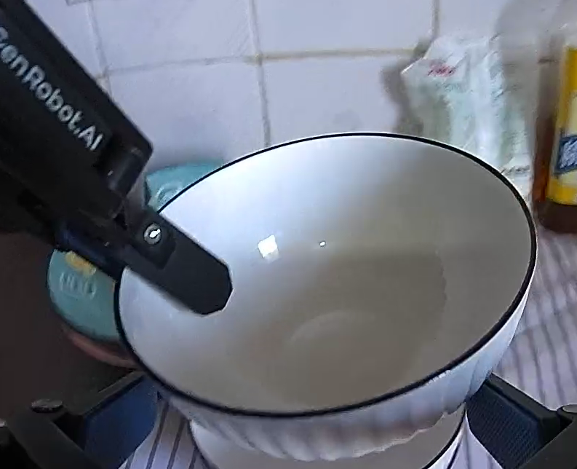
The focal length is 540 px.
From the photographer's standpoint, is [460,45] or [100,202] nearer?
[100,202]

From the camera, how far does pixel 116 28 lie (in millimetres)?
460

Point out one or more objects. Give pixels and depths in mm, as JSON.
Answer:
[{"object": "big bowl", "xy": [339, 277], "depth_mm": 180}]

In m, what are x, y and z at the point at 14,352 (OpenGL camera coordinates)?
(-0.207, -0.086, -0.365)

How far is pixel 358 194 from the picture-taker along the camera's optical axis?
7.23 inches

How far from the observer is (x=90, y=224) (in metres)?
0.128

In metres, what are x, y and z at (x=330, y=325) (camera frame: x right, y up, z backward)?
(0.013, -0.029, -0.169)

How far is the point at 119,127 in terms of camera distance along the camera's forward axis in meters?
0.114

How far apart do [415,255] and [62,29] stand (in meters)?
0.445

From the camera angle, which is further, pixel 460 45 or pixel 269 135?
pixel 269 135

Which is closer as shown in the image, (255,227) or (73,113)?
(73,113)

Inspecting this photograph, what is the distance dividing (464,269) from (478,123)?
29.3 centimetres

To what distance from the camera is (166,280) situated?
0.147 meters

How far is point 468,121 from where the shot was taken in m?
0.409

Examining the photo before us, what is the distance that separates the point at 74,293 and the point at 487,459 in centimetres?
27.2

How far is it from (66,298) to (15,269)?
0.151 m

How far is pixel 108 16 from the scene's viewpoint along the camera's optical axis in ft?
1.491

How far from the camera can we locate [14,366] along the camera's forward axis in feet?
1.157
